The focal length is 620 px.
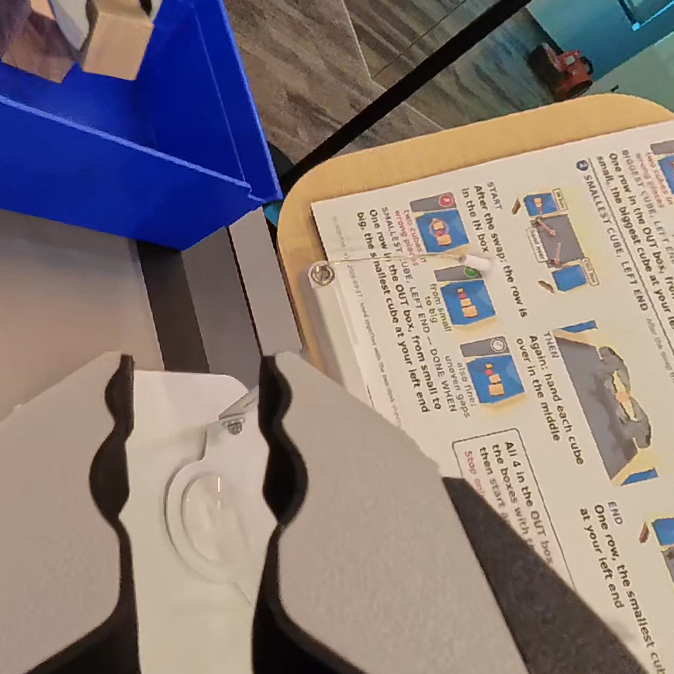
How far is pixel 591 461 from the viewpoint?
1.093ft

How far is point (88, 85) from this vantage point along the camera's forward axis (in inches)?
20.62

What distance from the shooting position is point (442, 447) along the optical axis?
12.65 inches

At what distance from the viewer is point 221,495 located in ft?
1.424

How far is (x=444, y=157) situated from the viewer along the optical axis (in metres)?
0.384

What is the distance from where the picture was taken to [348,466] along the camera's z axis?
0.096m

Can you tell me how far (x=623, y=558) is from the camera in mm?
319

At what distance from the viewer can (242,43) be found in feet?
8.078

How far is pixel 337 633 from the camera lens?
0.223 ft
